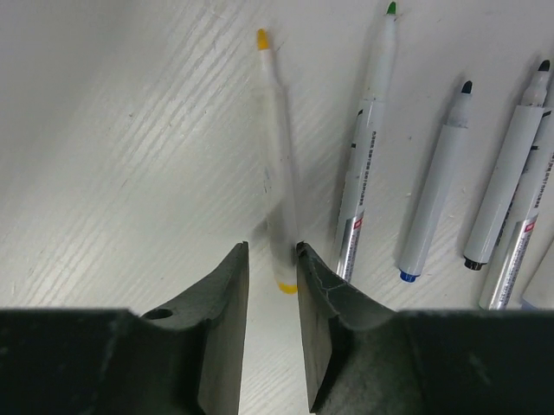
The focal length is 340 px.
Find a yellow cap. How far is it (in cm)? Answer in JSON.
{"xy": [262, 36], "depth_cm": 12.5}
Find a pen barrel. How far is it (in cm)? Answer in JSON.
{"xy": [453, 138], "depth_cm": 13.2}
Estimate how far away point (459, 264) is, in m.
0.157
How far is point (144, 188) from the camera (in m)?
0.153
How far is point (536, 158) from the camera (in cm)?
13.1
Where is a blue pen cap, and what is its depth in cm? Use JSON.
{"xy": [407, 277], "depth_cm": 15.5}
